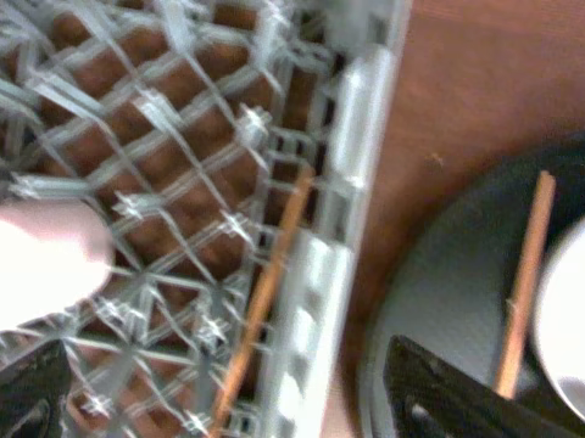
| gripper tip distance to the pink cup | 13.6 centimetres |
